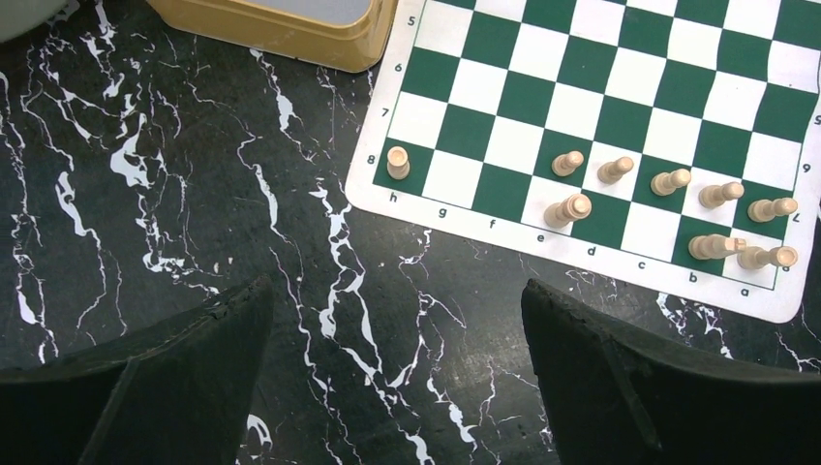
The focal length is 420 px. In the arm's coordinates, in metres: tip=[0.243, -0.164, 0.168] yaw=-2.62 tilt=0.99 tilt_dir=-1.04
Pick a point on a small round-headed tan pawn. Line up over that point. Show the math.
Small round-headed tan pawn: at (568, 162)
Where the gripper would land: (402, 286)
Gap right in the picture ≈ 0.113 m
Gap up in the picture ≈ 0.083 m
Picture right, in the arm's axes = (cos(yaw), sin(yaw)) = (cos(-2.62), sin(-2.62)) = (-0.867, -0.498)
Picture up, in the arm's axes = (-sin(yaw), cos(yaw)) = (0.498, -0.867)
Move = gap right × picture right + gap up × picture up = 0.113 × (-0.867, -0.498) + 0.083 × (0.498, -0.867) = (-0.057, -0.128) m
Target = tip + move = (0.243, -0.164) + (-0.057, -0.128) = (0.186, -0.292) m
Length of the move = √((-0.057)² + (-0.128)²) = 0.140 m
Lined up before the move (within 0.02 m)? 0.140 ≥ 0.02, so no
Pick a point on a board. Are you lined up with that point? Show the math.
Board: at (668, 82)
Where the gripper would land: (402, 286)
Gap right in the picture ≈ 0.199 m
Gap up in the picture ≈ 0.150 m
Picture right, in the arm's axes = (cos(yaw), sin(yaw)) = (cos(-2.62), sin(-2.62)) = (-0.867, -0.498)
Picture up, in the arm's axes = (-sin(yaw), cos(yaw)) = (0.498, -0.867)
Move = gap right × picture right + gap up × picture up = 0.199 × (-0.867, -0.498) + 0.150 × (0.498, -0.867) = (-0.098, -0.229) m
Target = tip + move = (0.243, -0.164) + (-0.098, -0.229) = (0.145, -0.393) m
Length of the move = √((-0.098)² + (-0.229)²) = 0.249 m
Lined up (within 0.02 m)? 0.249 ≥ 0.02, so no
